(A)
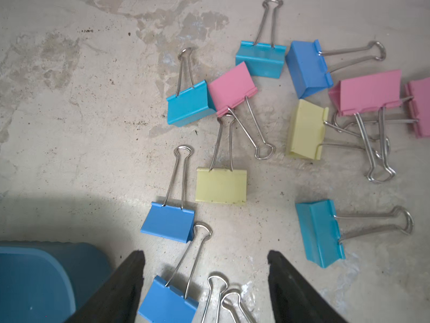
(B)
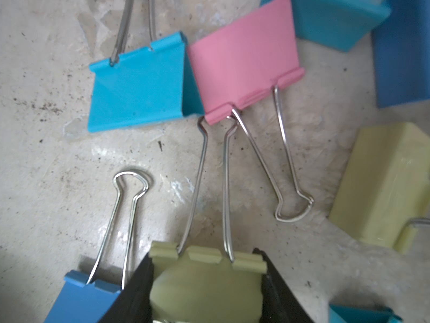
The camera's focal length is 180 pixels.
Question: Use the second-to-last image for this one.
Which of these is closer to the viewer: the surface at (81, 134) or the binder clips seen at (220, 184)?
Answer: the binder clips seen at (220, 184)

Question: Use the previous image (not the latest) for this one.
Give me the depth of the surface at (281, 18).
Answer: 22.6 centimetres

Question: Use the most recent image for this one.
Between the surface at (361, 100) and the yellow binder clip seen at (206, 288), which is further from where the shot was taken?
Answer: the surface at (361, 100)

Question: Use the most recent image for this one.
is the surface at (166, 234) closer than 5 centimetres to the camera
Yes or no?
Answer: no

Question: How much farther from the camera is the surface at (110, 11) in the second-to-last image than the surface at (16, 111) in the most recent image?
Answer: 15.2 centimetres

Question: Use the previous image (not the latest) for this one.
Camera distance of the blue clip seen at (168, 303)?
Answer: 17.8 centimetres

